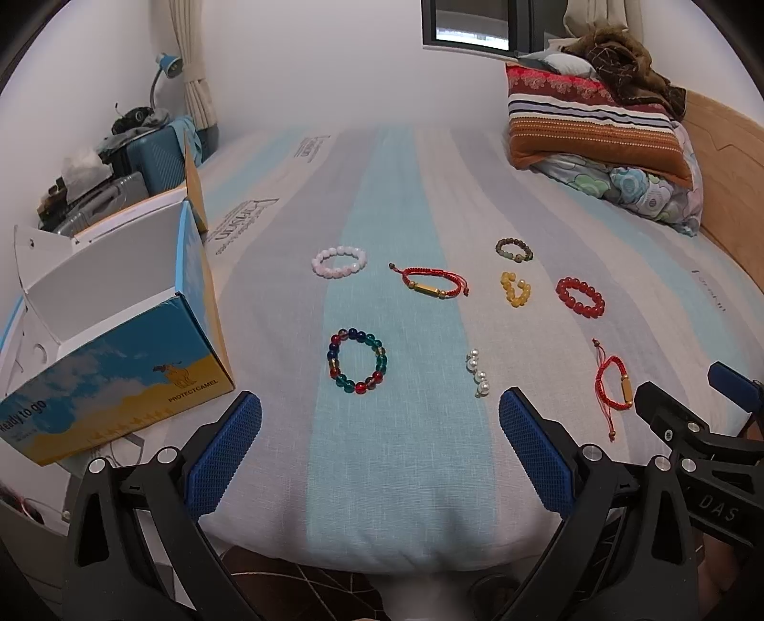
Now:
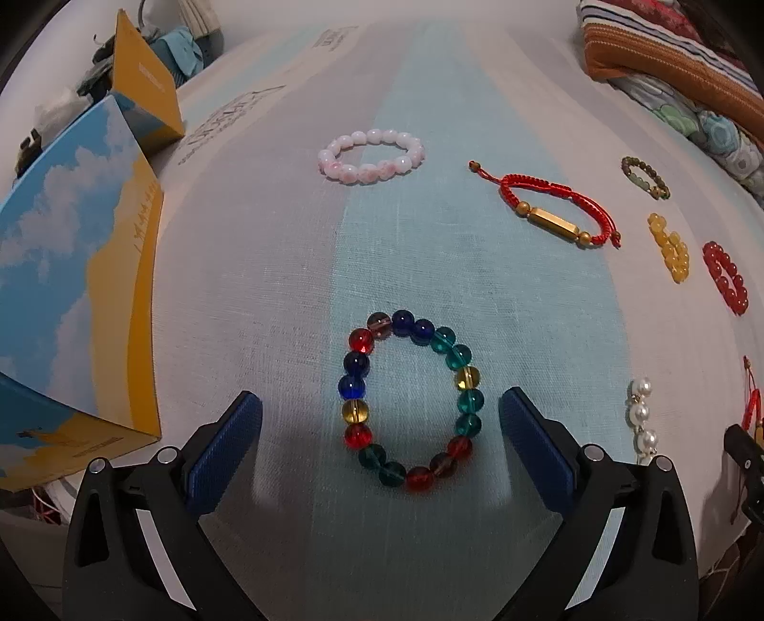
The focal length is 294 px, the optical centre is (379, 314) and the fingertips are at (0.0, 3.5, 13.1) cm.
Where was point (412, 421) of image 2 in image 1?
[357, 367]
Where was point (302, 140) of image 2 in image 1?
[299, 247]
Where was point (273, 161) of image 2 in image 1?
[285, 262]
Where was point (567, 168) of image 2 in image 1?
[451, 256]
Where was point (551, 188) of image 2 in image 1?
[431, 272]
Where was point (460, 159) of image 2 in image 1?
[385, 261]
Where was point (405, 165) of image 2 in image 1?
[356, 267]
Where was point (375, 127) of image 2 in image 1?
[341, 243]
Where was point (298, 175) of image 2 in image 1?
[302, 270]
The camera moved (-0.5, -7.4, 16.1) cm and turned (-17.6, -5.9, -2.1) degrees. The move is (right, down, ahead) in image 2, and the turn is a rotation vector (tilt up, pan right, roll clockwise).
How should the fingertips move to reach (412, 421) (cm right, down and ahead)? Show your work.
Same point in image 1: (357, 367)
Lens distortion: small
With the camera's turn undone = (357, 367) rotated by (17.6, 5.9, 2.1) degrees = (387, 276)
Parallax in y = 276 - 421 = -145 px
Pixels from centre = 276 - 314 = -38 px
Depth = (focal length * move down - pixels from centre * move ahead) / parallax = (294 * (-7.4) - (-38) * 16.1) / (-145) = (-2175.6 - (-611.8)) / (-145) = -1563.8 / (-145) = 10.8 cm
Right of the camera ~ 1.3 cm
Down from the camera ~ 4.1 cm
From the fingertips = (right, down, depth) - fingertips = (1.3, 4.1, 10.8) - (0.0, 3.5, 13.1) = (1.3, 0.6, -2.3) cm
Is that point where the fingertips would close? yes
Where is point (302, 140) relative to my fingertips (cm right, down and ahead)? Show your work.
Same point in image 1: (299, 247)
Lens distortion: too large to triangulate
Depth ~ 20.8 cm
Right of the camera ~ -6.4 cm
Down from the camera ~ -14.4 cm
From the fingertips = (right, down, depth) - fingertips = (-6.4, -14.4, 20.8) - (0.0, 3.5, 13.1) = (-6.4, -17.9, 7.7) cm
Is that point where the fingertips would close? no
